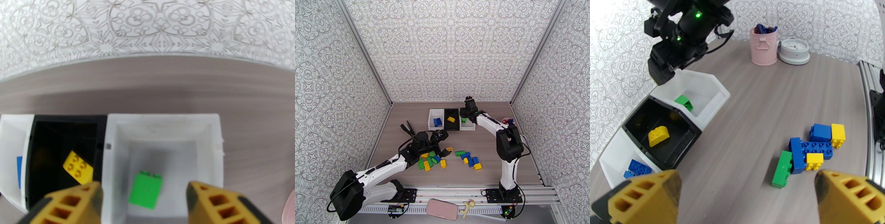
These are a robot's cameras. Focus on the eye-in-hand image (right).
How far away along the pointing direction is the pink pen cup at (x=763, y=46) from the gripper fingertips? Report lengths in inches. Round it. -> 17
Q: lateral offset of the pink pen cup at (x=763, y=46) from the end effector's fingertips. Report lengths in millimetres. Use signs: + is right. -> 59
